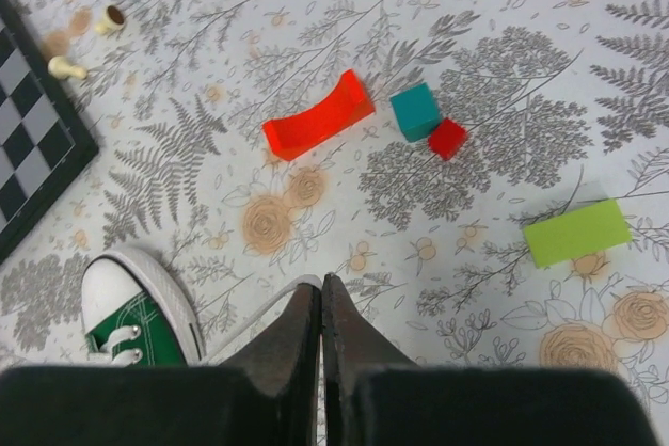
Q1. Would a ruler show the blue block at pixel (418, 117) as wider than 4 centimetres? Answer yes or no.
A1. no

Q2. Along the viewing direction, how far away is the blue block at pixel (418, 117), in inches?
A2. Its depth is about 11.3 inches.

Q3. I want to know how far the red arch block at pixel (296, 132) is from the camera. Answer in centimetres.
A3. 33.0 centimetres from the camera.

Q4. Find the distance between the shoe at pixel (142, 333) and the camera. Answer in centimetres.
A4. Looks like 32.8 centimetres.

